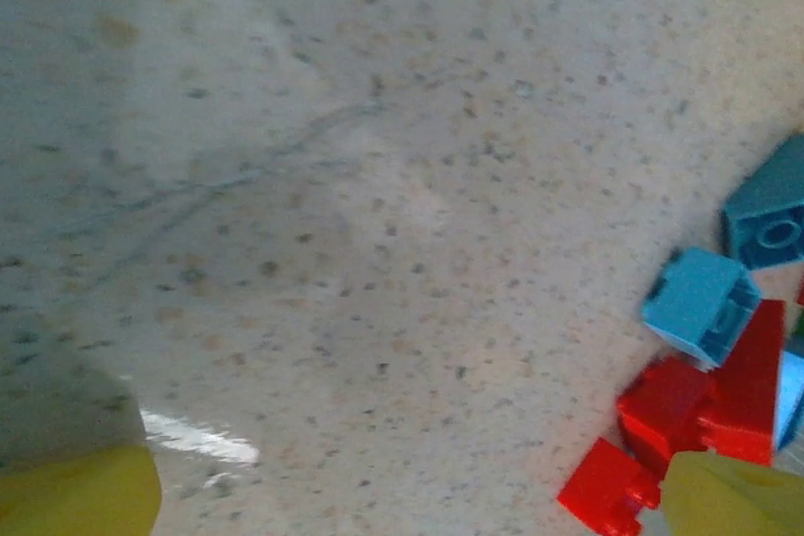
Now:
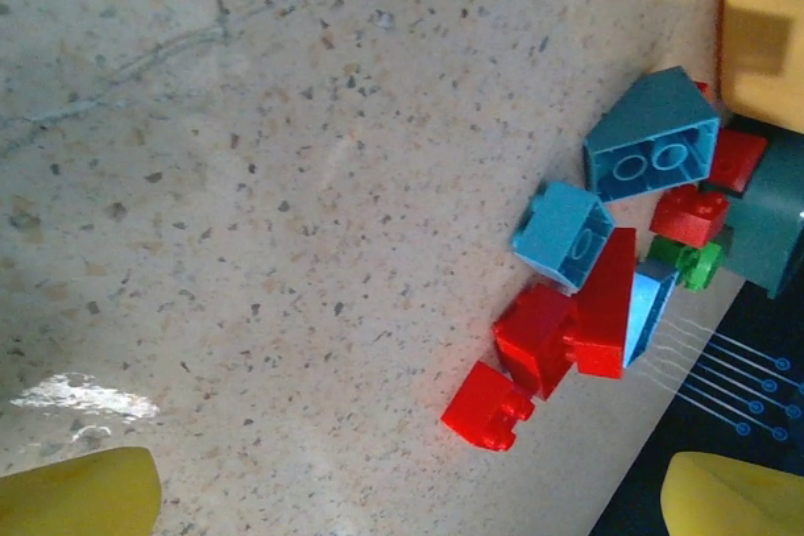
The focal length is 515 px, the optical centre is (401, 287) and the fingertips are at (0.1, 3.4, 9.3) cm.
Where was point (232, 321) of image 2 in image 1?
[360, 380]
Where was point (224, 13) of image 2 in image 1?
[380, 88]
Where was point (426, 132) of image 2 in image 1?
[558, 197]
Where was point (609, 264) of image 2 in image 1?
[755, 339]
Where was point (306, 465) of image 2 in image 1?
[416, 534]
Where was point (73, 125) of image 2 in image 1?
[242, 190]
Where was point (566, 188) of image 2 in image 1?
[704, 256]
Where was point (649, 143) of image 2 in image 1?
[802, 208]
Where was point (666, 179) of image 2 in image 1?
out of view
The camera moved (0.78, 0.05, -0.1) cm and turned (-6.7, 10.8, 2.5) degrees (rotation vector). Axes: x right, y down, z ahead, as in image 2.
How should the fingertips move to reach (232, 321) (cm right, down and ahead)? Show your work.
Same point in image 1: (360, 380)
Lens distortion: small
Without the rotation = (360, 380) rotated by (6.7, -10.8, -2.5) degrees = (264, 325)
Parallax in x = 264 - 232 = 32 px
Pixels from centre = 264 - 401 = -137 px
Depth = (focal length · move right - pixels from centre · move ahead) / parallax = (515 · 0.78 - (-137) · (-0.1)) / 32 = (401.7 - 13.7) / 32 = 388 / 32 = 12.1 cm
Right of the camera = (x - centre x) · depth / focal length = (232 - 401) · 12.1 / 515 = -4.0 cm
Down from the camera = (y - centre y) · depth / focal length = (321 - 287) · 12.1 / 515 = 0.8 cm
Offset = (right, down, depth) - fingertips = (-4.0, 0.8, 12.1) - (0.1, 3.4, 9.3) = (-4.1, -2.6, 2.8) cm
Would the fingertips close on that exact spot? no
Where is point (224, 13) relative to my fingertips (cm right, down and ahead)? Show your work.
Same point in image 1: (380, 88)
Lens distortion: small
Without the rotation = (380, 88) rotated by (6.7, -10.8, -2.5) degrees = (266, 11)
Parallax in x = 266 - 224 = 42 px
Pixels from centre = 266 - 401 = -135 px
Depth = (focal length · move right - pixels from centre · move ahead) / parallax = (515 · 0.78 - (-135) · (-0.1)) / 42 = (401.7 - 13.5) / 42 = 388.2 / 42 = 9.2 cm
Right of the camera = (x - centre x) · depth / focal length = (224 - 401) · 9.2 / 515 = -3.2 cm
Down from the camera = (y - centre y) · depth / focal length = (13 - 287) · 9.2 / 515 = -4.9 cm
Offset = (right, down, depth) - fingertips = (-3.2, -4.9, 9.2) - (0.1, 3.4, 9.3) = (-3.3, -8.3, -0.1) cm
Would the fingertips close on that exact spot? no
